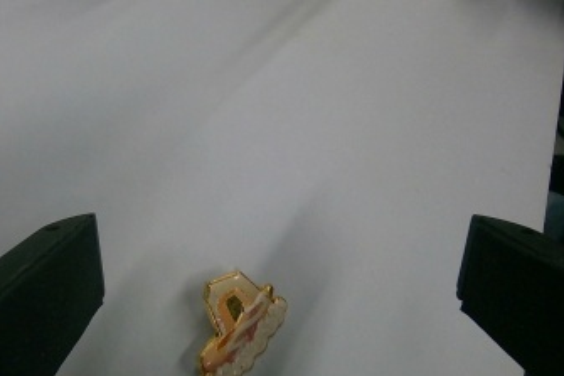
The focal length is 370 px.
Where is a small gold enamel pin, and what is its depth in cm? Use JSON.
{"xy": [246, 312], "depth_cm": 11.5}
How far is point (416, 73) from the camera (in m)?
0.220
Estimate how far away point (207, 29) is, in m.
0.176
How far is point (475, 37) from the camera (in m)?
0.264
